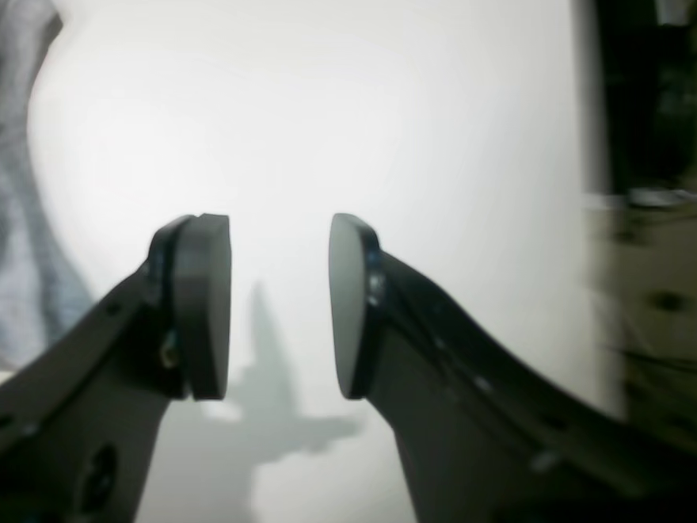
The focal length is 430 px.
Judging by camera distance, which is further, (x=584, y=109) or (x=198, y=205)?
(x=584, y=109)

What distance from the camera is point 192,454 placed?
235 mm

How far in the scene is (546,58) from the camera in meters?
0.313

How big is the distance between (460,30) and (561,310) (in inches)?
7.99

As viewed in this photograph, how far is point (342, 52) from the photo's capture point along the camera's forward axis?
10.00 inches

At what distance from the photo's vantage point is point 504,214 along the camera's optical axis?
30.7cm

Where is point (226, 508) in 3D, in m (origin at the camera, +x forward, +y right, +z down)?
(0.246, -0.072, 0.145)

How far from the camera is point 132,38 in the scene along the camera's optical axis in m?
0.208

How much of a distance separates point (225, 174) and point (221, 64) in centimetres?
5.8

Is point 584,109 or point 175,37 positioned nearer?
point 175,37

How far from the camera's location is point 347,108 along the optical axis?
25.7 cm

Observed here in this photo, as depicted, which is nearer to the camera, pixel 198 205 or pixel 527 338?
pixel 198 205

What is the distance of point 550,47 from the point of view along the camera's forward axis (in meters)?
0.314

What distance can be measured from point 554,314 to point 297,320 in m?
0.190

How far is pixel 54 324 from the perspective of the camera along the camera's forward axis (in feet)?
0.656

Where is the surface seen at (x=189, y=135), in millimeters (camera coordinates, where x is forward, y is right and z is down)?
(223, -84, -66)

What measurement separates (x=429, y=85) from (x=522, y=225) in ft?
0.375

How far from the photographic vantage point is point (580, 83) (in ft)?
1.069

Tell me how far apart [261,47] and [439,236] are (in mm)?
155

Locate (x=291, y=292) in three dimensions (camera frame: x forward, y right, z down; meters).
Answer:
(0.251, -0.034, 0.018)

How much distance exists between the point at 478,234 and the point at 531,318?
74 mm
